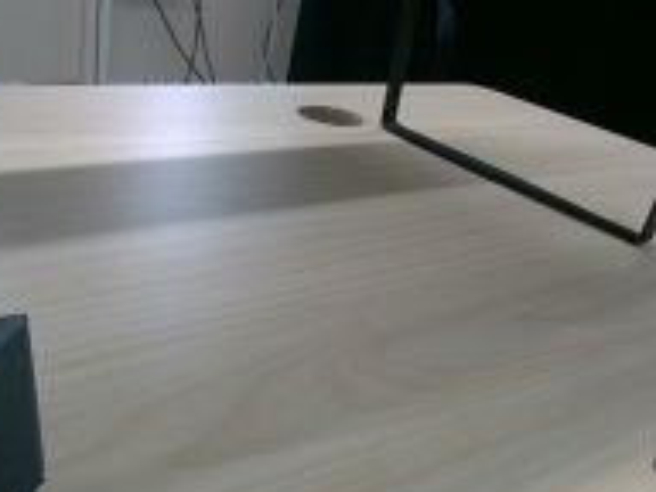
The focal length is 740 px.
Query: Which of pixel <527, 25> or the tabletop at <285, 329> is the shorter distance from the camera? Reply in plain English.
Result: From the camera's viewpoint, the closer of pixel <527, 25> and the tabletop at <285, 329> is the tabletop at <285, 329>.
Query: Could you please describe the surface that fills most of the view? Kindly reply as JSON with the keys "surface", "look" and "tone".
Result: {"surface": "tabletop", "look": "wood grain", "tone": "light"}
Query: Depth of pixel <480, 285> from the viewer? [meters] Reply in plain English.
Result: In camera coordinates, pixel <480, 285> has a depth of 0.32 m.
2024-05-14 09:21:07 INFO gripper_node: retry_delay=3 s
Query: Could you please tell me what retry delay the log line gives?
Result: The log line gives a retry delay of 3 s.
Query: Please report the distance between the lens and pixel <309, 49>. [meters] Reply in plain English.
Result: Relative to the camera, pixel <309, 49> sits at a depth of 1.77 m.
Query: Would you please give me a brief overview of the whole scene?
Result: The photo shows a mostly empty, light wood-grain table with a round hole near its far edge and a broad shadow across it. A thin black frame stands on the right, and part of a dark object shows at the lower left. Behind the table there are some hanging cables, a pale background on the left and a very dark area on the right.
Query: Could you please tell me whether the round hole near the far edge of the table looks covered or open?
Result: It looks open.
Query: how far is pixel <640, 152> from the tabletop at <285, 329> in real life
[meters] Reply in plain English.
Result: The Euclidean distance from the tabletop at <285, 329> to pixel <640, 152> measures 0.44 m.
